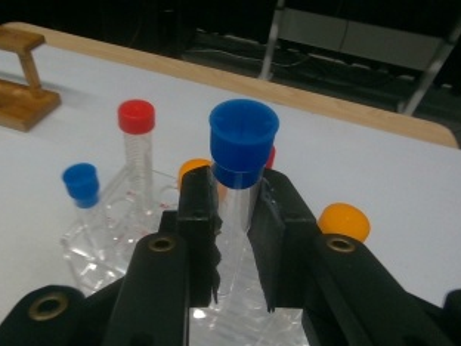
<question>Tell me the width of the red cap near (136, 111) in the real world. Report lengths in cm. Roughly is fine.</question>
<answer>About 2 cm</answer>
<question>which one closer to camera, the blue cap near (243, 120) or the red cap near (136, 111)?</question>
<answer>The blue cap</answer>
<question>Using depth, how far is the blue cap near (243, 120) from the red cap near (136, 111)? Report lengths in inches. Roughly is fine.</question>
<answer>About 5 in</answer>
